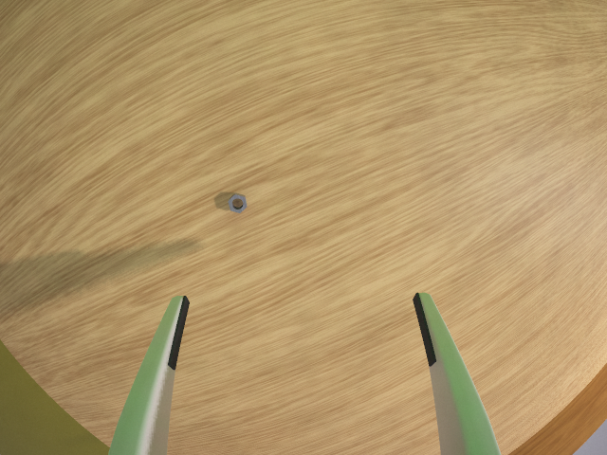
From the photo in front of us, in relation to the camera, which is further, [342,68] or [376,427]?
[376,427]

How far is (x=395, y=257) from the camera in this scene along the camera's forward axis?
7.61 inches

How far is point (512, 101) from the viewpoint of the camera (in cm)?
17.2

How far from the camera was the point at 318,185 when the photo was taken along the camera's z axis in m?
0.168

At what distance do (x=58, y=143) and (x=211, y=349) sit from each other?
0.173 m

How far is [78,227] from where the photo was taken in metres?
0.148

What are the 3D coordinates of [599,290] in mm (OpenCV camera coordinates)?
(492, 105, 302)

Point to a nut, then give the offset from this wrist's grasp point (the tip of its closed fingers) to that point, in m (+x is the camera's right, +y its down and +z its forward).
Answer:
(234,208), offset (-0.037, -0.043, 0.033)

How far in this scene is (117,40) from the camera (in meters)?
0.119

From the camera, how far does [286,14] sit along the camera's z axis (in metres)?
0.133

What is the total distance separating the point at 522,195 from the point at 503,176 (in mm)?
33

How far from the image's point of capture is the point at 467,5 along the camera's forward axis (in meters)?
0.143

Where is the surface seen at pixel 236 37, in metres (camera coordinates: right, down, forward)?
(-0.036, -0.103, 0.133)

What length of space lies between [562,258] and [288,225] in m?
0.314

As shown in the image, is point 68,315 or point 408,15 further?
point 68,315

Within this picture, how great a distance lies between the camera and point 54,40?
107 millimetres

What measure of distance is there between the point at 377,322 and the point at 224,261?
4.80 inches
